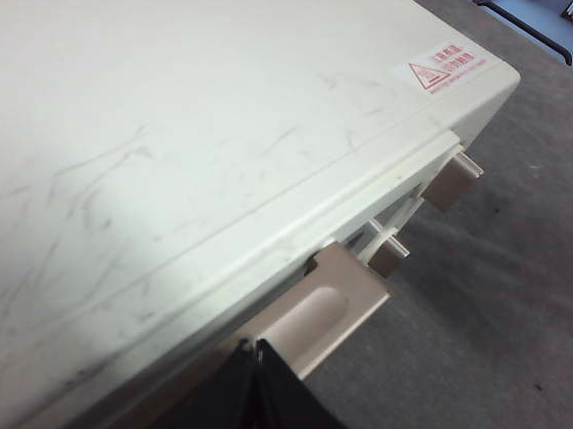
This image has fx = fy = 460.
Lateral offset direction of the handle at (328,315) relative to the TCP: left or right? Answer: right
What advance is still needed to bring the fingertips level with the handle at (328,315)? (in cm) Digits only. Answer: 2
